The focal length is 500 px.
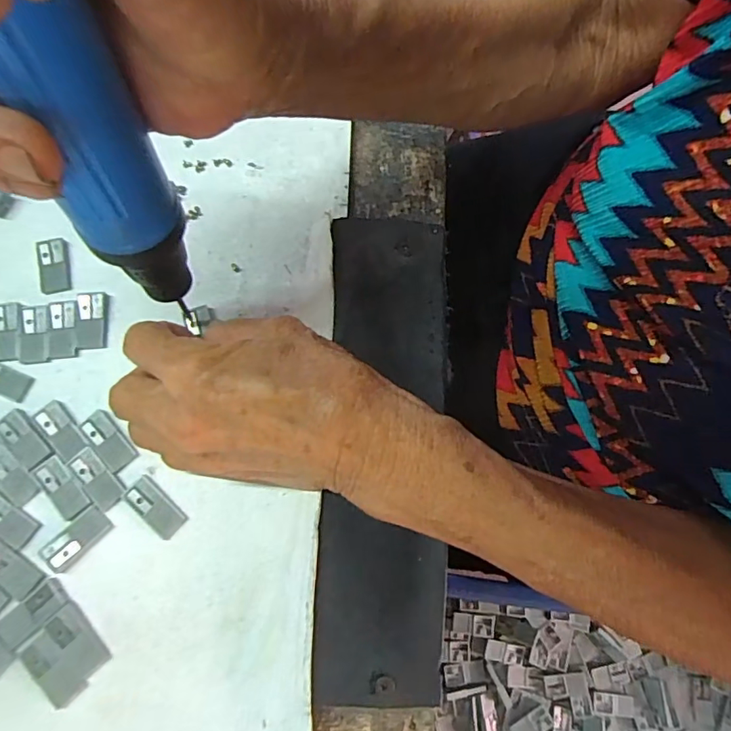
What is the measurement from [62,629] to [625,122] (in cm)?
32.8

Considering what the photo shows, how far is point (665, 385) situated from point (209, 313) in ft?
0.71

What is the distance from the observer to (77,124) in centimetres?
11.9

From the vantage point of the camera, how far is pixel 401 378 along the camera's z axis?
0.23 meters

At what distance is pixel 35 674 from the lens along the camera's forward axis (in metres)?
0.20

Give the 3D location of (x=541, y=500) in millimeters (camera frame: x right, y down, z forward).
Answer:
(63, 48, 180)

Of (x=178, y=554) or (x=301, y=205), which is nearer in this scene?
(x=178, y=554)

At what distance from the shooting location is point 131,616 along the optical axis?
209mm

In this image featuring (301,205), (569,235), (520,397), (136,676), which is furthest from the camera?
(520,397)

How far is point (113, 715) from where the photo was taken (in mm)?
199

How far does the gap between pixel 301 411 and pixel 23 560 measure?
147mm

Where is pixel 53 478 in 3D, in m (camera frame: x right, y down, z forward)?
(-0.138, 0.050, 0.222)

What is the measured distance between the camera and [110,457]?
0.738 ft

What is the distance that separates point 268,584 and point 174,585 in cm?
4.0

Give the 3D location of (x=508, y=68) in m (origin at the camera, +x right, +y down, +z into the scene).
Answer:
(0.062, -0.128, 0.216)

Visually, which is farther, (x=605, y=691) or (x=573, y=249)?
(x=605, y=691)

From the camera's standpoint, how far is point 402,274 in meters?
0.24

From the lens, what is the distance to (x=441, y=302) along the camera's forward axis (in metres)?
0.24

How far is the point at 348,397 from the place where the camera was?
173 millimetres

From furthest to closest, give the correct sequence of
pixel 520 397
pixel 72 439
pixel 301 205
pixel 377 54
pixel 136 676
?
pixel 520 397 > pixel 301 205 > pixel 72 439 > pixel 136 676 > pixel 377 54

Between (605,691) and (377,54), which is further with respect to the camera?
(605,691)

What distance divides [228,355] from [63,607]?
0.13m

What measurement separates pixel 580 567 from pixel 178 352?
16.4 cm
